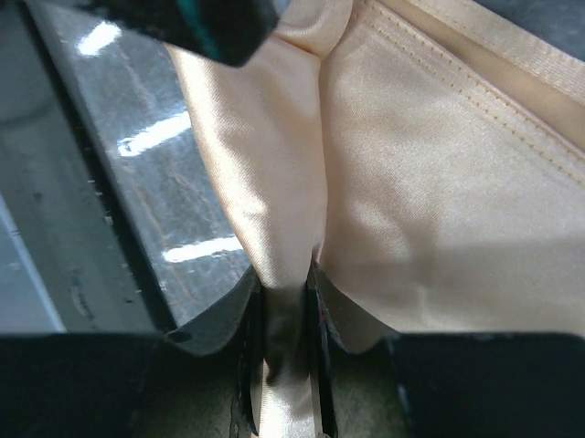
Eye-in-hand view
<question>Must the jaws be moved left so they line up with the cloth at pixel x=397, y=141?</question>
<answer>No.</answer>
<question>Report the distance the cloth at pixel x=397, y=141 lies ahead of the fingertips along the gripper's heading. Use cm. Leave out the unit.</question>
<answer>1.8</answer>
